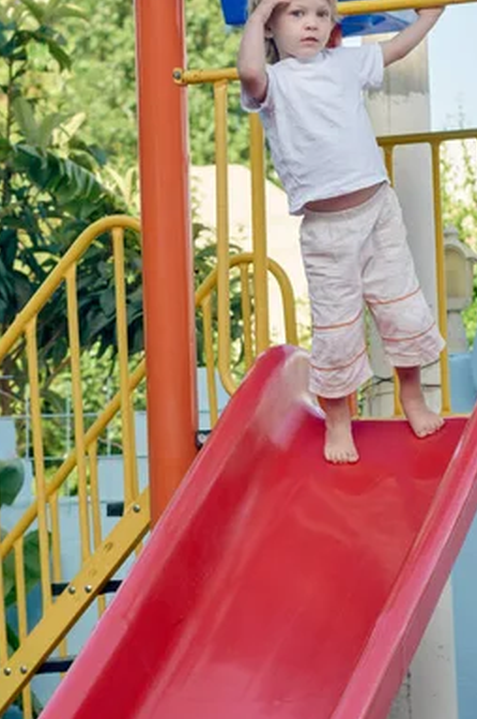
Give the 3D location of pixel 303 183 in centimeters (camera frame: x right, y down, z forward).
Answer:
(17, -47, 477)

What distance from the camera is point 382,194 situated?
4861mm

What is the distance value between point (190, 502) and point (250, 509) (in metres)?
0.21

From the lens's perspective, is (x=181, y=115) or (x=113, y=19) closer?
(x=181, y=115)

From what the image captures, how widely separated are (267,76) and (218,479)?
1.07 meters

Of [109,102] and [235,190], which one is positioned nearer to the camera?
[235,190]

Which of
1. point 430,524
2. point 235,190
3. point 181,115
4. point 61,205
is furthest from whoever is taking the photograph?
point 235,190

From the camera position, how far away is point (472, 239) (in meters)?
17.0

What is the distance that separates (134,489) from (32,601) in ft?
10.8

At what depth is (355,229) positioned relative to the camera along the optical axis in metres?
4.81

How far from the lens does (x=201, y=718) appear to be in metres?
4.22

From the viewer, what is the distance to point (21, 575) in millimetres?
5555

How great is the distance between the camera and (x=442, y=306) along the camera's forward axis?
6.35 meters

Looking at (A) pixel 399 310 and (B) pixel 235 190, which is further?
(B) pixel 235 190

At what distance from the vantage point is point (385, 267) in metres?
4.86

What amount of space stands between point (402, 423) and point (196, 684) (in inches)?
43.9

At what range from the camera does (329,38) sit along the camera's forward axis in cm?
488

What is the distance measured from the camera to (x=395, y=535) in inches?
182

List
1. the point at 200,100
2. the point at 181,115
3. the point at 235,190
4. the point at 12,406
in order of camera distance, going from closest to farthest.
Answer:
the point at 181,115 → the point at 12,406 → the point at 235,190 → the point at 200,100

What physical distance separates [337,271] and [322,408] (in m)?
0.46

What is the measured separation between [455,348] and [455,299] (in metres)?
0.59

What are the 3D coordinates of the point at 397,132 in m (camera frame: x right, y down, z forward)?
(0.61, -0.88, 7.01)

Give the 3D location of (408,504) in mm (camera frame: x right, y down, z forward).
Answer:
(445, 379, 4711)
